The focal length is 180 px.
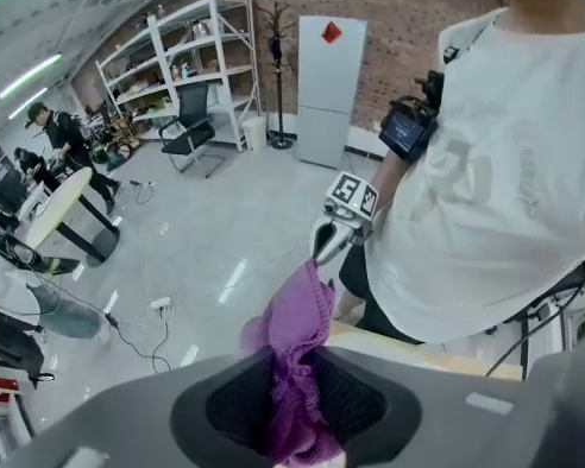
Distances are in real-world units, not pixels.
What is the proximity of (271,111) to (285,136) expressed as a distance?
409 mm

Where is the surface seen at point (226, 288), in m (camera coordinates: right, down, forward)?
(-0.498, 0.400, 1.256)

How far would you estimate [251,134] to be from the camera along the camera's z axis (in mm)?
2120

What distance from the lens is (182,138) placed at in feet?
5.930

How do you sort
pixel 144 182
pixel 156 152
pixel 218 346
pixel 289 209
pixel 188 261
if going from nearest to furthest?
pixel 218 346, pixel 188 261, pixel 289 209, pixel 144 182, pixel 156 152

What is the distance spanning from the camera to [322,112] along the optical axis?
5.274 ft

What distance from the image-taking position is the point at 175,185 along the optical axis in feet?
6.462

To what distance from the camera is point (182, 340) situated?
3.348 ft

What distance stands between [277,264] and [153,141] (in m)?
3.616

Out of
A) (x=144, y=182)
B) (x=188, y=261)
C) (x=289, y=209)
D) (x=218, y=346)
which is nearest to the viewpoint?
(x=218, y=346)

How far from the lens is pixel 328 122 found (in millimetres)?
1676

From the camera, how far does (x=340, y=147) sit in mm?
1849

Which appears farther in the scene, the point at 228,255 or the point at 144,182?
the point at 144,182

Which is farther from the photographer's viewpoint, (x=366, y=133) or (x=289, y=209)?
(x=366, y=133)

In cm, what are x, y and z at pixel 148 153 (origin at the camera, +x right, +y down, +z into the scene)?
(-251.2, -149.0, 257.0)

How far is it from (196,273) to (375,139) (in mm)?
2530

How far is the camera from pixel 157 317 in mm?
1099

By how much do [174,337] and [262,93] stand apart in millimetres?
2901

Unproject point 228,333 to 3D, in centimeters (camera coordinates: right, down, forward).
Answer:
(-43.8, 67.0, 106.7)

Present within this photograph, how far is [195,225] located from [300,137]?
1.443 m

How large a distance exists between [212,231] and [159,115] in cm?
239.8

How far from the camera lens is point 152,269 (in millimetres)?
1337

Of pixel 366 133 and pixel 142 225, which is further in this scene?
pixel 366 133
